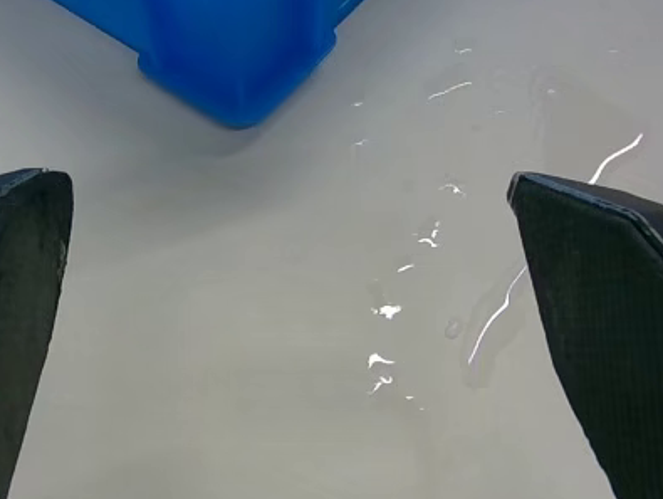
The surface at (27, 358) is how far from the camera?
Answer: Somewhere near 7.5 cm.
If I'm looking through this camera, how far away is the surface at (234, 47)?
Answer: I'd estimate 18.7 cm.
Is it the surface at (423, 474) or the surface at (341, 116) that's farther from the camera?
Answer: The more distant is the surface at (341, 116).
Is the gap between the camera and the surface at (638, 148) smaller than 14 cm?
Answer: No
